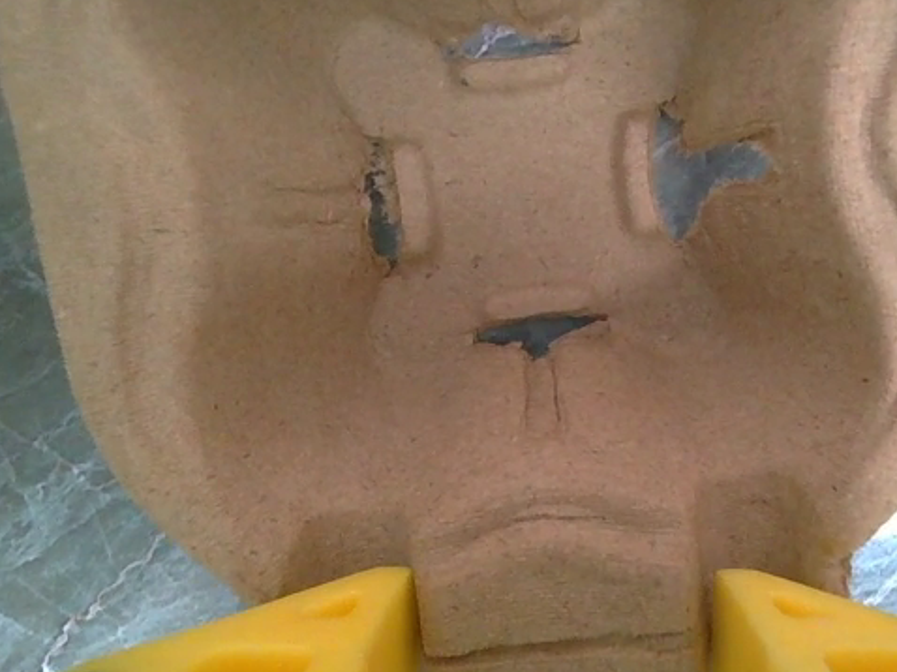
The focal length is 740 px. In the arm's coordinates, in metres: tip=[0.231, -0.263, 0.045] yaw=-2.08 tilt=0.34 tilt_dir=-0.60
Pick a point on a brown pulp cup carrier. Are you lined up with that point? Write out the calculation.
Brown pulp cup carrier: at (528, 160)
Where the gripper would land: (563, 603)
Gap right in the picture ≈ -0.004 m
Gap up in the picture ≈ 0.058 m
Picture right, in the arm's axes = (cos(yaw), sin(yaw)) = (cos(-2.08), sin(-2.08)) = (-0.487, -0.873)
Picture up, in the arm's axes = (-sin(yaw), cos(yaw)) = (0.873, -0.487)
Move = gap right × picture right + gap up × picture up = -0.004 × (-0.487, -0.873) + 0.058 × (0.873, -0.487) = (0.053, -0.025) m
Goal = tip + move = (0.231, -0.263) + (0.053, -0.025) = (0.284, -0.288) m
Length of the move = √(0.053² + (-0.025)²) = 0.059 m
Lined up (within 0.02 m)? 0.059 ≥ 0.02, so no
